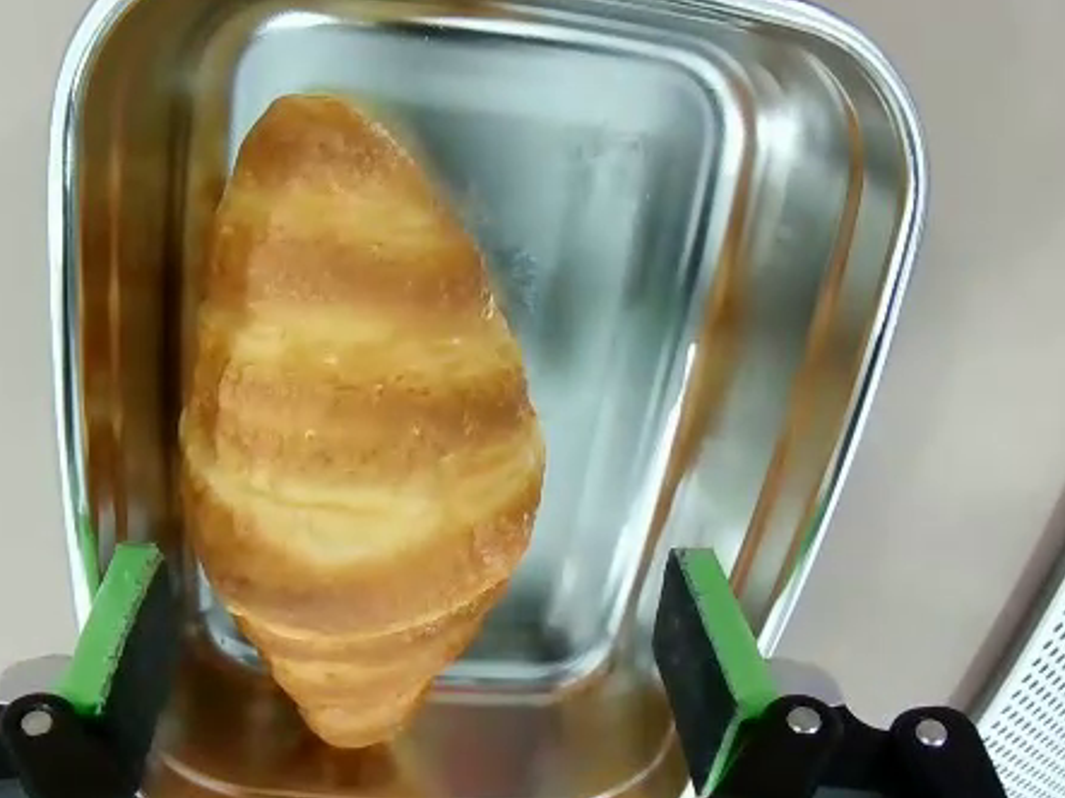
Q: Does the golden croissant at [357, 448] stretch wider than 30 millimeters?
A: yes
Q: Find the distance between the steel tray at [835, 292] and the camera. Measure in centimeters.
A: 13 centimeters from the camera.
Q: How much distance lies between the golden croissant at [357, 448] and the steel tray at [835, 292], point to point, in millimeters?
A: ~83 millimeters
